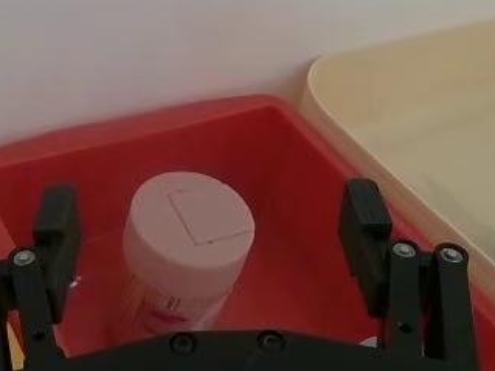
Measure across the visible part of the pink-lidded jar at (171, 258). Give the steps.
Actual size ≈ 4.6 cm
Opposite edges: (125, 253), (242, 266)
Apparent size = sqrt((242 - 125)^2 + (266 - 253)^2) = 118 px
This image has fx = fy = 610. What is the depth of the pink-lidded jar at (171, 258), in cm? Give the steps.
Depth = focal length * actual size / apparent size = 610 * 4.6 / 118 = 23.8 cm
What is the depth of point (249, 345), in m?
0.13
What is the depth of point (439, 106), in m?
0.54
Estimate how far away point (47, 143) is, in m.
0.27
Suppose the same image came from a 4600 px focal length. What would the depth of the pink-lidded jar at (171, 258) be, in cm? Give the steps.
Depth = focal length * actual size / apparent size = 4600 * 4.6 / 118 = 179.3 cm
